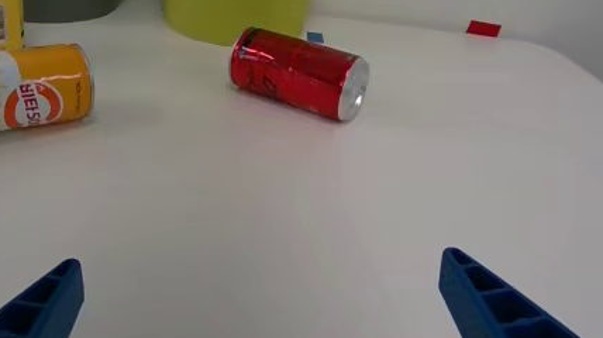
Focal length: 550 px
Does the red can stretch wider than 3.1 cm?
(a) No
(b) Yes
(b)

wondering how long the red can is
(a) 5.9 cm
(b) 21.2 cm
(c) 11.2 cm
(c)

